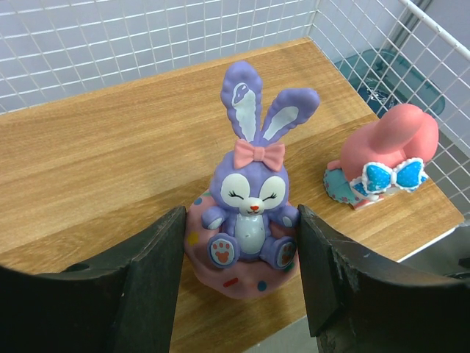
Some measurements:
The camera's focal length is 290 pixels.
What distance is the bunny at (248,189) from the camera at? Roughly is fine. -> 12 cm
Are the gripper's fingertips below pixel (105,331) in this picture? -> no
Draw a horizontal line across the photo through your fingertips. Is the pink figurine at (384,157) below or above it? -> above
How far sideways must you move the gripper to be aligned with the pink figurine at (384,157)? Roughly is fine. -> right: 7 cm
